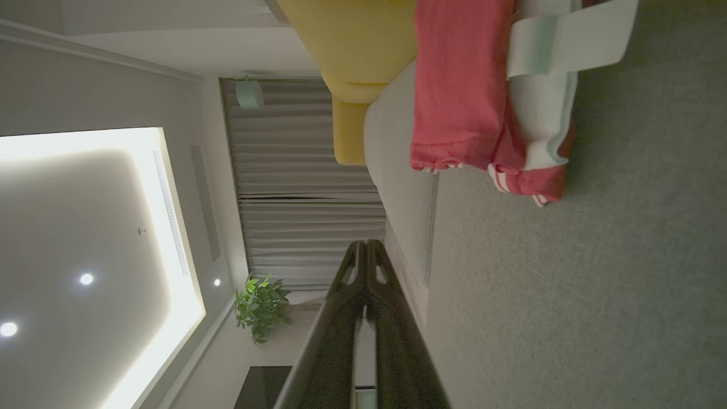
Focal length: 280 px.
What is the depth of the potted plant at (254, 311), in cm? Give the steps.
Actual span ~ 73.3 cm
Edge pixels: (237, 326), (283, 289)
Apparent span = sqrt((283 - 237)**2 + (326 - 289)**2) = 59 px
Distance from the camera = focal length * actual span / apparent span = 280 * 73.3 / 59 = 347.9 cm
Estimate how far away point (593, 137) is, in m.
0.13
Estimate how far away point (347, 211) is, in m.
3.92
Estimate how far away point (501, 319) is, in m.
0.21
